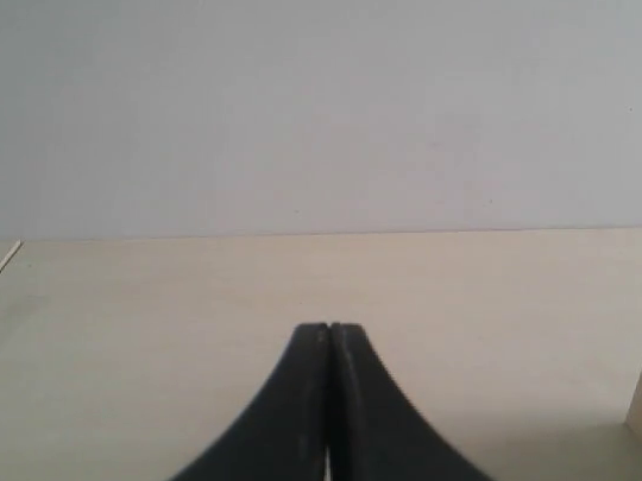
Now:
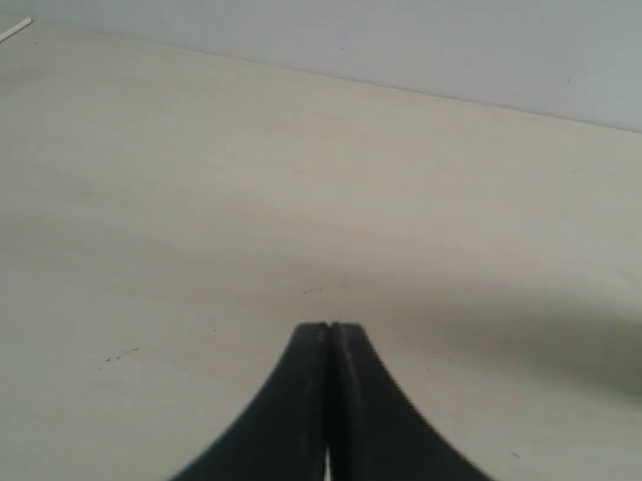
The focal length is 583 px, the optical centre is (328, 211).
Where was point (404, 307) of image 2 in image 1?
hidden
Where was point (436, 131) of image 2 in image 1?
[391, 270]
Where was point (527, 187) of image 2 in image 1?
[475, 310]
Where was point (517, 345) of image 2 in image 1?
[492, 473]
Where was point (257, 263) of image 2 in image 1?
hidden
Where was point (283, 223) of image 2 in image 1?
hidden
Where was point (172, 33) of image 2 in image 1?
[148, 228]
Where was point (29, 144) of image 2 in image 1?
[48, 375]
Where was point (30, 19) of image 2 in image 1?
[20, 242]
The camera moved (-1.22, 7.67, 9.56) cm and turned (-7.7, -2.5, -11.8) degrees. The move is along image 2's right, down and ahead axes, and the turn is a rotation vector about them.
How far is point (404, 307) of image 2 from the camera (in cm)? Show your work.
Same point in image 1: hidden, so can't triangulate
Depth by eye ≈ 38.2 cm
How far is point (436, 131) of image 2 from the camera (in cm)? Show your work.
Same point in image 1: (391, 270)
Lens distortion: small
With the camera's turn undone = (391, 270) rotated by (7.7, 2.5, 11.8) degrees = (411, 206)
Shift in y = 206 - 131 = 75 px
Pixels from centre = 206 - 211 = -5 px
Depth = (focal length × move down - pixels from centre × move ahead) / shift = (583 × 7.67 - (-5) × 9.56) / 75 = (4471.61 - (-47.8)) / 75 = 4519.41 / 75 = 60.3 cm
